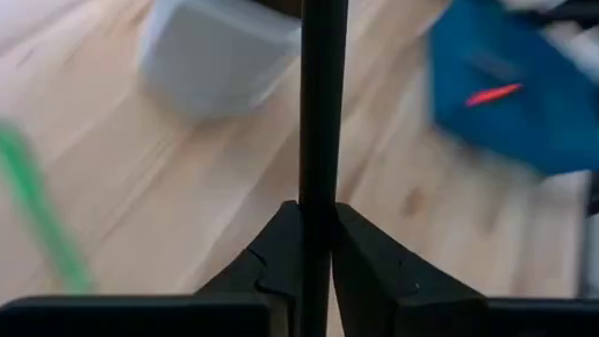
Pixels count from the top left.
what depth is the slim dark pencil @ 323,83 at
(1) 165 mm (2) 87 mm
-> 2
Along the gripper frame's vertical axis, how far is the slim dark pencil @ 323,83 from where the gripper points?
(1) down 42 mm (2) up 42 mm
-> 2
